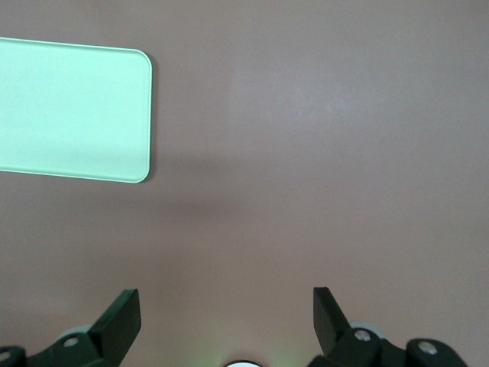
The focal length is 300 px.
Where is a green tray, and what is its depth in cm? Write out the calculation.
Location: (72, 107)
Edges: (68, 176), (80, 45)
Apparent size = √((80 - 68)² + (176 - 45)²) = 132 px
True size ≈ 26.8 cm
Distance from the camera = focal length × true size / apparent size = 300 × 26.8 / 132 = 60.9 cm
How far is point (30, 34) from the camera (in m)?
0.580
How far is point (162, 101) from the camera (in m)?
0.596
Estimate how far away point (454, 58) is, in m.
0.558
